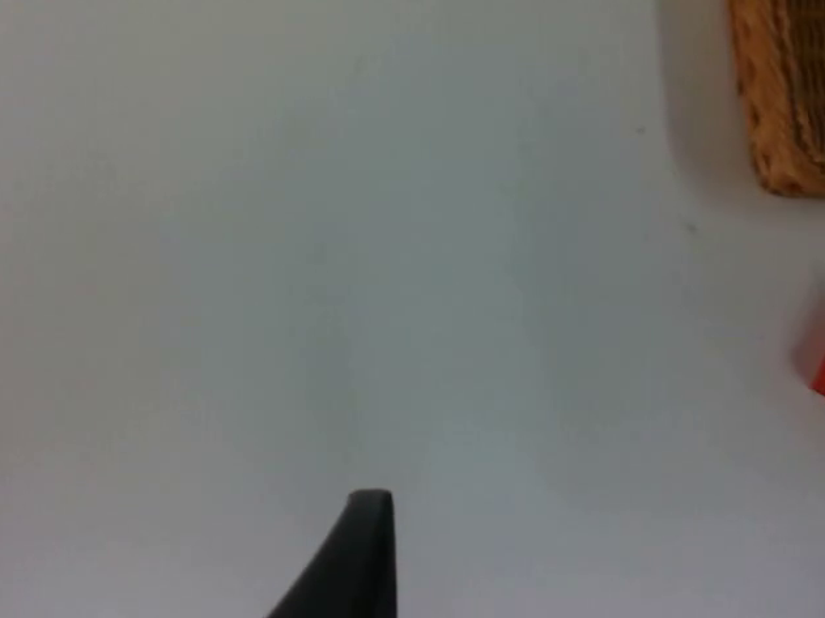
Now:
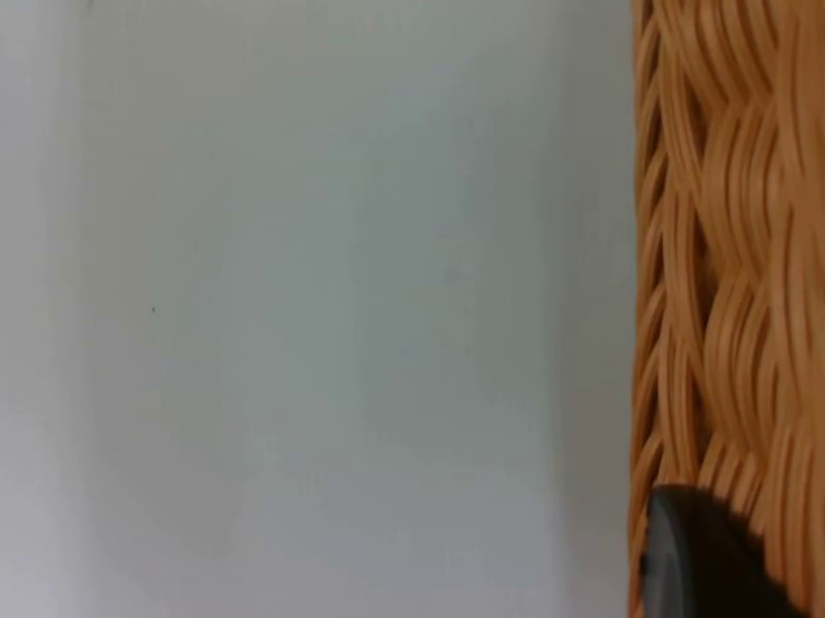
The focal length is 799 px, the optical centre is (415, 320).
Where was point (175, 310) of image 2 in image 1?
[292, 421]
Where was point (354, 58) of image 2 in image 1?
[410, 225]
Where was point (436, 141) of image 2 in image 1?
[477, 276]
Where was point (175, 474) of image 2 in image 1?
[299, 544]
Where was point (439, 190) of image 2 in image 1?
[484, 312]
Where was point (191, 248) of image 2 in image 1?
[301, 376]
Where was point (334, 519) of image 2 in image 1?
[422, 576]
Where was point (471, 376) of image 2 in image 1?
[525, 455]
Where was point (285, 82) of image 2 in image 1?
[361, 250]
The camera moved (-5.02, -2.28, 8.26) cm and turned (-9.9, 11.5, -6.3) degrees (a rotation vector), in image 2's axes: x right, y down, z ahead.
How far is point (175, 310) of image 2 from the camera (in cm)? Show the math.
Same point in image 1: (292, 421)
Lens distortion: small
Without the rotation = (292, 421) rotated by (9.9, -11.5, 6.3) degrees = (118, 260)
Parallax in x = 118 - 175 = -57 px
Pixels from centre = 118 - 415 = -297 px
Depth = (focal length × move right - pixels from centre × move ahead) / parallax = (799 × (-5.02) - (-297) × 8.26) / (-57) = (-4010.98 - (-2453.22)) / (-57) = -1557.76 / (-57) = 27.3 cm
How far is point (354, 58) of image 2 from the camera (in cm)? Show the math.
Same point in image 1: (410, 225)
Lens distortion: small
Without the rotation = (410, 225) rotated by (9.9, -11.5, 6.3) degrees = (263, 68)
Parallax in x = 263 - 354 = -91 px
Pixels from centre = 263 - 415 = -152 px
Depth = (focal length × move right - pixels from centre × move ahead) / parallax = (799 × (-5.02) - (-152) × 8.26) / (-91) = (-4010.98 - (-1255.52)) / (-91) = -2755.46 / (-91) = 30.3 cm
